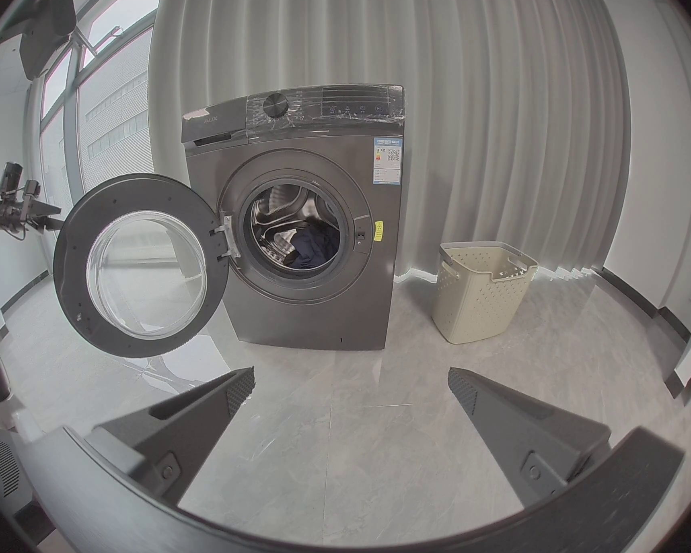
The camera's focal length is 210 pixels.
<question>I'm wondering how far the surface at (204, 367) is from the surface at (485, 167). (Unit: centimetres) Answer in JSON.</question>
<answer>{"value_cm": 160.4}</answer>
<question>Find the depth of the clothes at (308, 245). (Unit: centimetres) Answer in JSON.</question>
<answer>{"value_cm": 72.7}</answer>
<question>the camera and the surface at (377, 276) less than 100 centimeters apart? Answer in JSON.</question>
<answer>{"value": true}</answer>
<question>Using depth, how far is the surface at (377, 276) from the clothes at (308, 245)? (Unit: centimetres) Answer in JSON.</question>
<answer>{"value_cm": 27.8}</answer>
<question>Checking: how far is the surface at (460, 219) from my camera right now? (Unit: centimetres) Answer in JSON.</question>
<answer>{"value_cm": 106.3}</answer>
